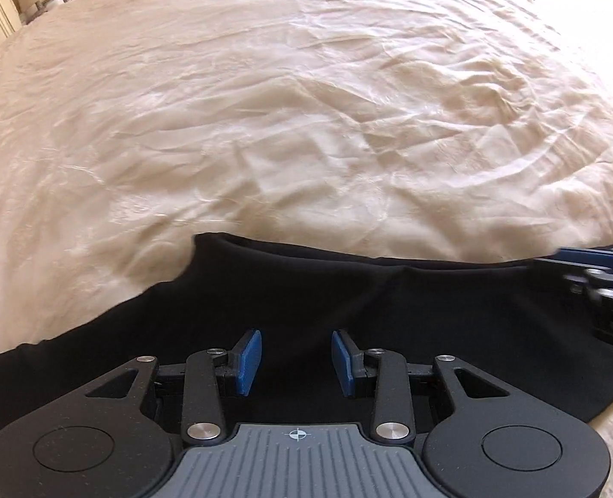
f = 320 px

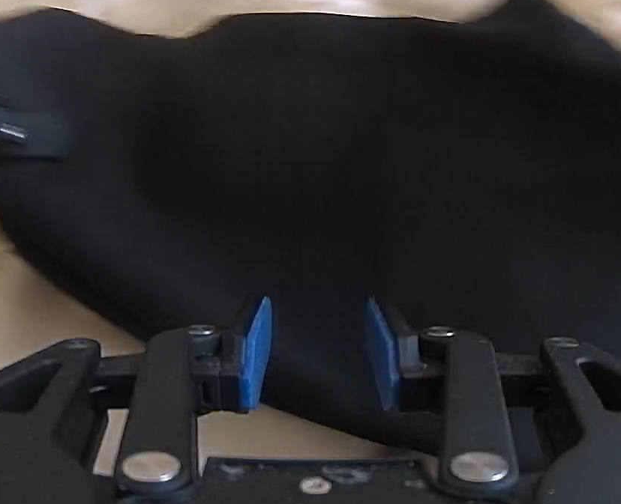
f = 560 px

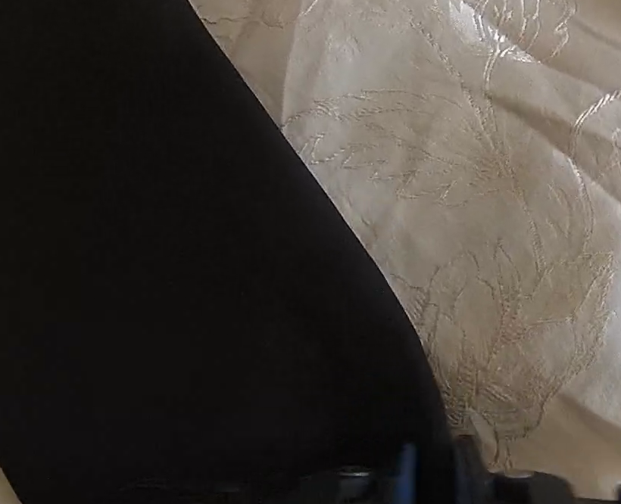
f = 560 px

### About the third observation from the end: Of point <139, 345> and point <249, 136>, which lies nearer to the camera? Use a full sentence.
Comparing point <139, 345> with point <249, 136>, the nearer to the camera is point <139, 345>.

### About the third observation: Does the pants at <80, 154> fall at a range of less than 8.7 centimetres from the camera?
no

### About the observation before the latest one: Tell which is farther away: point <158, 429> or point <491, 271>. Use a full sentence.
Given point <158, 429> and point <491, 271>, the farther one from the lens is point <491, 271>.

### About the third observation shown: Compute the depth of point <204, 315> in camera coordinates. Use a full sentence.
Point <204, 315> lies at roughly 15 centimetres from the camera.

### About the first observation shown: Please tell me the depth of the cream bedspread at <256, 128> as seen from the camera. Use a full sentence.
Judging by eye, the cream bedspread at <256, 128> is 28 centimetres from the camera.

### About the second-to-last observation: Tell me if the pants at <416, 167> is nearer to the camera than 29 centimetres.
yes

